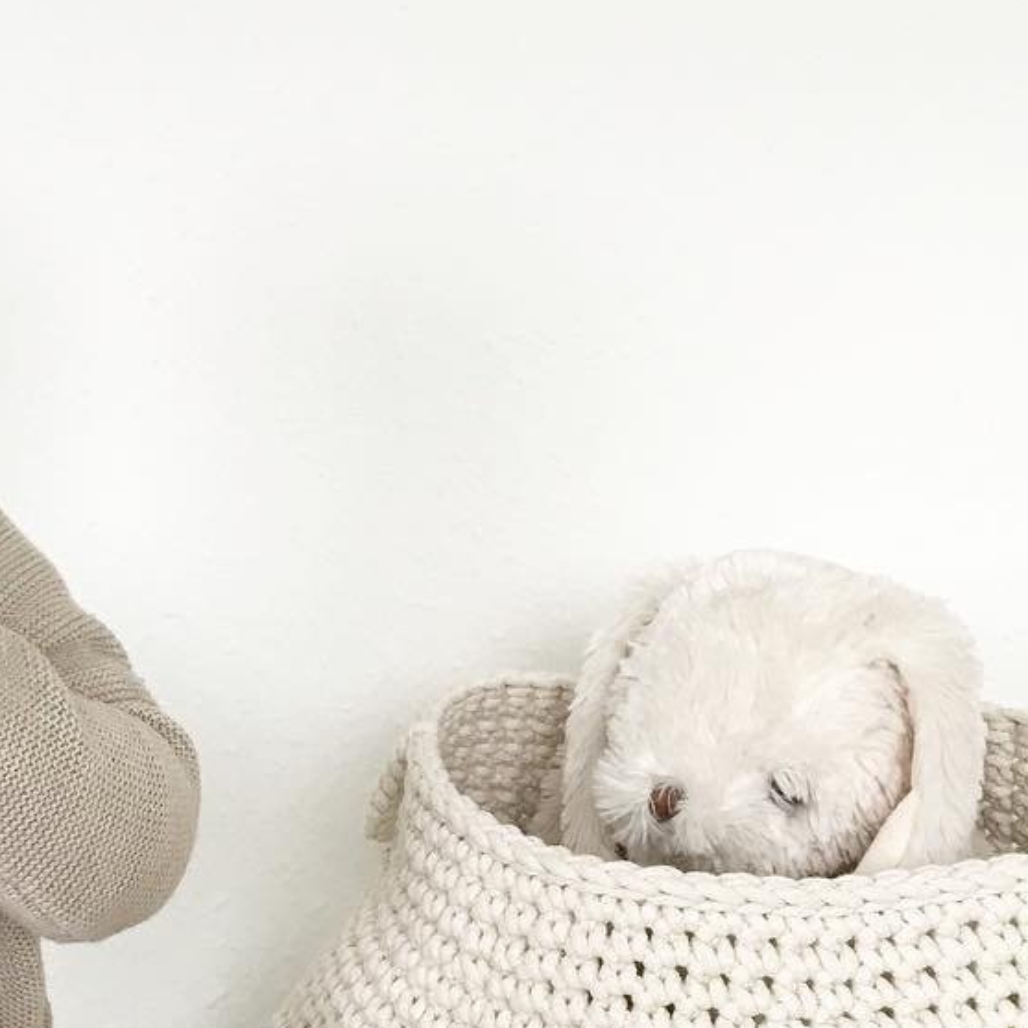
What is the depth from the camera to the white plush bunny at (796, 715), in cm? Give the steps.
Edges: (563, 727), (986, 727)
Physical size parallel to the image plane ≈ 21.1 cm
Size in the image = 986 - 563 = 423 px
Focal length ≈ 2040 px
Distance from the camera = focal length * physical size / size in the image = 2040 * 21.1 / 423 = 101.8 cm
